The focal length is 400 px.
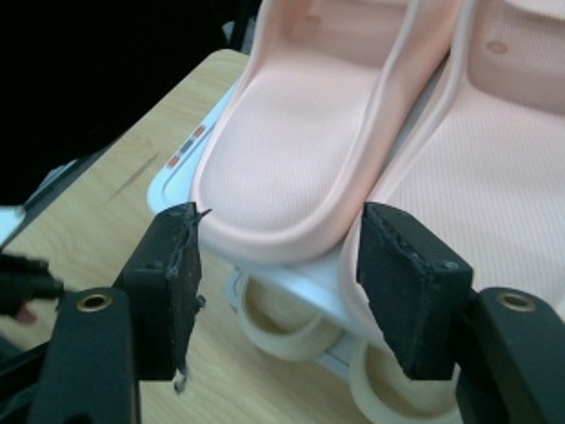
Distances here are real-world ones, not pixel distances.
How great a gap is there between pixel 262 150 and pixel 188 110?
0.337 m

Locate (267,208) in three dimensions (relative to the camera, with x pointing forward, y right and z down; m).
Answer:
(0.210, -0.008, -0.002)

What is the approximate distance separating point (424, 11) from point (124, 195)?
37.8cm

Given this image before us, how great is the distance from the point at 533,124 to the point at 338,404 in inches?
9.22

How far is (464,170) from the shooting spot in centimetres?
21.1

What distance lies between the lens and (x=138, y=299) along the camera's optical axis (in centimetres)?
7.3

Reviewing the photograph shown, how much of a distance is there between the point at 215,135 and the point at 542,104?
0.597 feet

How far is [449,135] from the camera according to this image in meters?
0.222

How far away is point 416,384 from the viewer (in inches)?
10.58

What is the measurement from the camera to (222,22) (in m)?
1.471

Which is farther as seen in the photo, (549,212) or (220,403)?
(220,403)

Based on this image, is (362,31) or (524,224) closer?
(524,224)

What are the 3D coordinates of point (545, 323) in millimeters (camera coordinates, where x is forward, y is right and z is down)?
(70, 44, 19)

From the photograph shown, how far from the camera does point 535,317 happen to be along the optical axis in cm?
7.1

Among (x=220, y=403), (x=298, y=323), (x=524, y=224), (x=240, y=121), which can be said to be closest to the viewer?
(x=524, y=224)

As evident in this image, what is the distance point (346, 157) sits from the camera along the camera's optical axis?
0.730ft

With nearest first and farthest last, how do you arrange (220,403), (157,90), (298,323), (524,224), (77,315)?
(77,315) < (524,224) < (298,323) < (220,403) < (157,90)

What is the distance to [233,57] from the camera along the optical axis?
1.885ft

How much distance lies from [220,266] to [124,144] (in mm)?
244

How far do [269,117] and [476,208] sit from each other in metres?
0.126

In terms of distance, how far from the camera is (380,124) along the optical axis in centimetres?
21.5

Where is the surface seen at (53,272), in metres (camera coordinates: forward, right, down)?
(0.426, -0.261, 0.068)
